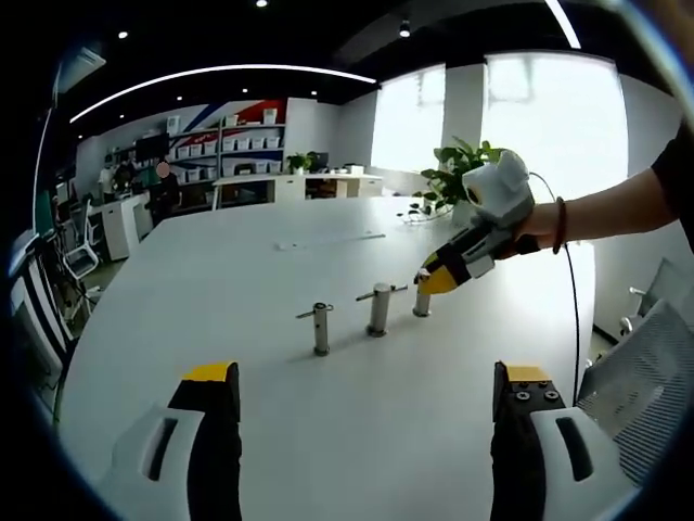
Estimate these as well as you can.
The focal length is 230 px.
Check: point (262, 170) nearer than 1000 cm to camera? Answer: yep
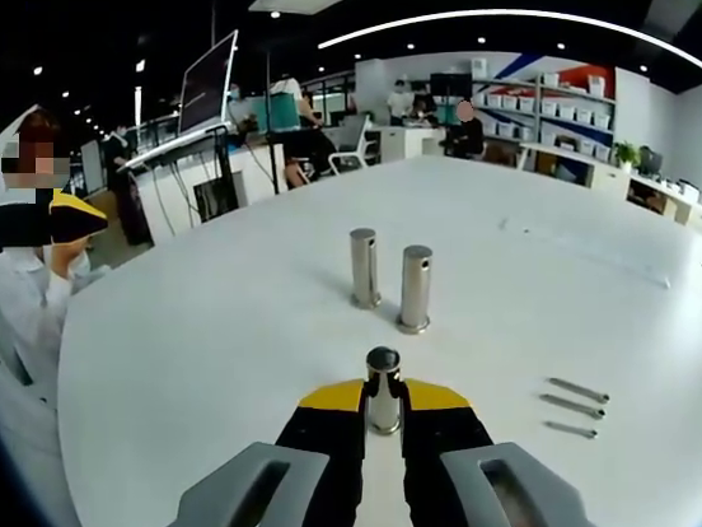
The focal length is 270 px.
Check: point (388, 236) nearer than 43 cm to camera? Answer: yep
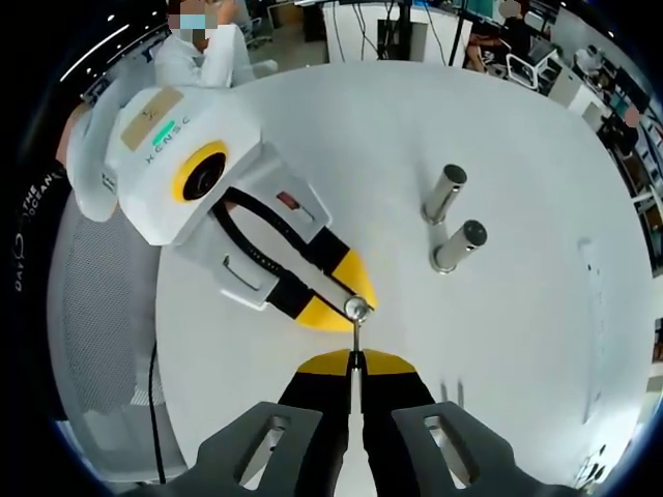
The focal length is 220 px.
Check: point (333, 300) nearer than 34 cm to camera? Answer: yep
